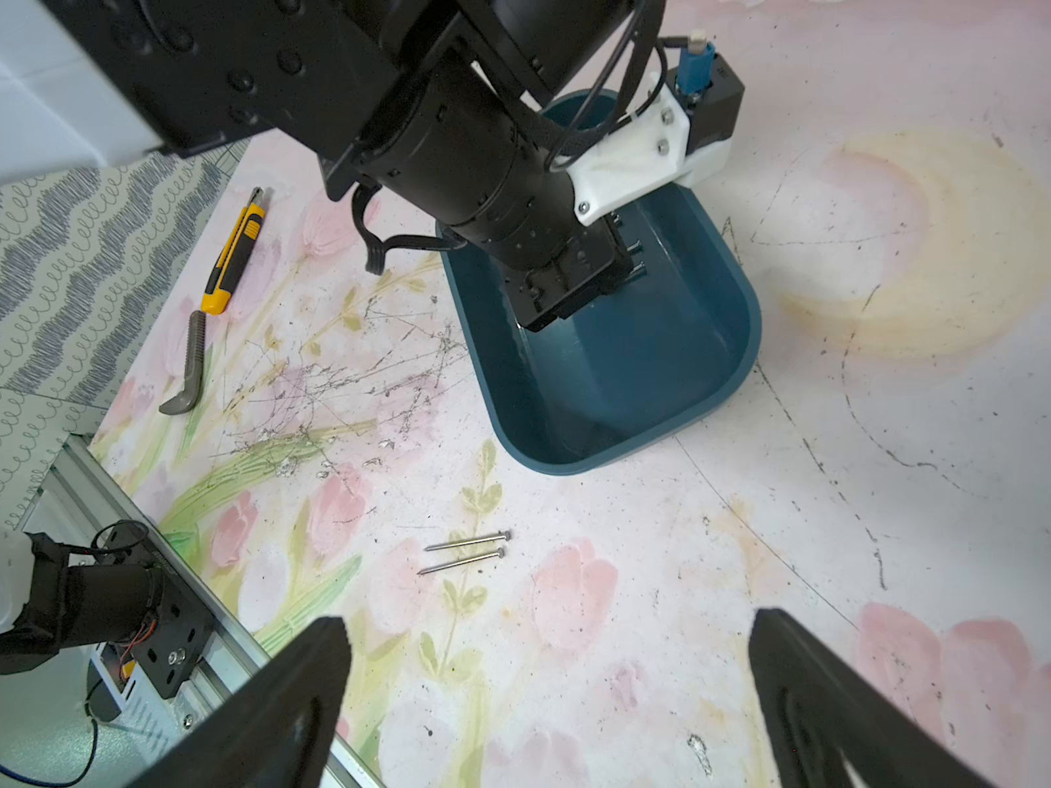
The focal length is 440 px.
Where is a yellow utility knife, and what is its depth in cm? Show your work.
Pixel: (228, 269)
Opposite edges: (207, 313), (262, 199)
Apparent size = √((262 − 207)² + (313 − 199)²) = 127 px
Real size ≈ 14.5 cm
Distance = focal length × real size ÷ apparent size = 440 × 14.5 ÷ 127 = 50.2 cm
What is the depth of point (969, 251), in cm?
25.8
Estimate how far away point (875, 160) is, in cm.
29.2
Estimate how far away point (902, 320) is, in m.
0.262
